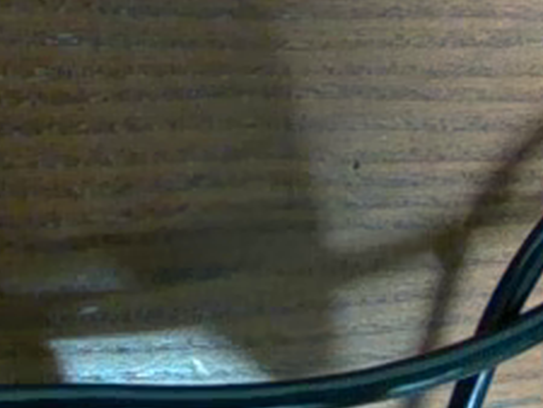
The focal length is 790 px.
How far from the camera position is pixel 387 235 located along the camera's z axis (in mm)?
111

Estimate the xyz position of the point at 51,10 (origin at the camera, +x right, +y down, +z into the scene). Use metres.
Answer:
(-0.025, -0.022, 0.091)

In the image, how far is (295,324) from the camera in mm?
110

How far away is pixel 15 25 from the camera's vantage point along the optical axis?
0.090 m

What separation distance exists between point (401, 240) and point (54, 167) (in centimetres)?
4.9

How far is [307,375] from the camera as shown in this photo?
0.367 feet

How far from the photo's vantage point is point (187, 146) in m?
0.099

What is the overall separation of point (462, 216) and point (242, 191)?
1.32 inches

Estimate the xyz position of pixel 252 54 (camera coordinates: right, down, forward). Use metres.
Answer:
(-0.003, -0.018, 0.100)

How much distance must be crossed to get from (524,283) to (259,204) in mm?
42

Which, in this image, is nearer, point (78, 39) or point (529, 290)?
point (78, 39)

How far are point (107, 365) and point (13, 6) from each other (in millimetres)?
46

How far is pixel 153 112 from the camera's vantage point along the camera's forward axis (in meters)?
0.097

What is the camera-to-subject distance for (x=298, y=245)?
107mm

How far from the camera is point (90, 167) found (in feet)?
0.315

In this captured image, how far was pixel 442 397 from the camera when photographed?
120 millimetres

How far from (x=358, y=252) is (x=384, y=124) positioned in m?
0.018

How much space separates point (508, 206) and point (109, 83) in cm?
6.0

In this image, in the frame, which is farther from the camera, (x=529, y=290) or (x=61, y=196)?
(x=529, y=290)

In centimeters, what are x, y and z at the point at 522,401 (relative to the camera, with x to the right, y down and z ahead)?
(4.0, 3.2, 12.5)
